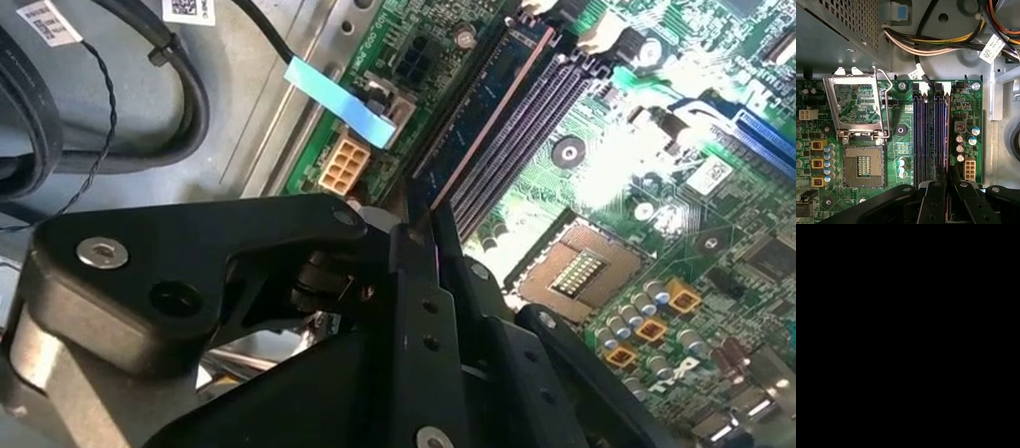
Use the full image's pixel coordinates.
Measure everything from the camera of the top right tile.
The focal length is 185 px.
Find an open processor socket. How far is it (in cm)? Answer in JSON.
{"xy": [864, 165], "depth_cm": 18.4}
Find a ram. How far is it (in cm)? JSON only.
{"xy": [947, 135], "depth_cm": 17.1}
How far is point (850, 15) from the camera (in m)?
0.10
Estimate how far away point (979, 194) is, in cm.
10.2
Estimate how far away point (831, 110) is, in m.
0.17
